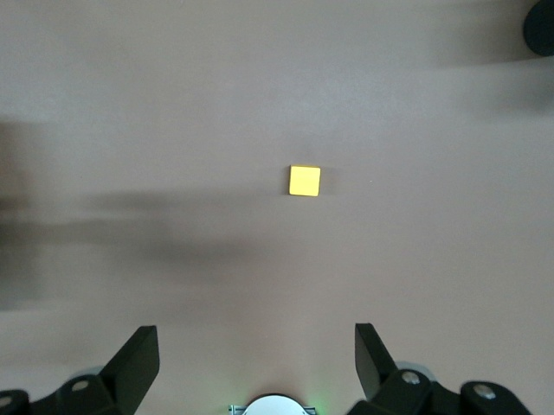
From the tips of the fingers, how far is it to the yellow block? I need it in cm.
The yellow block is 43.3 cm away.

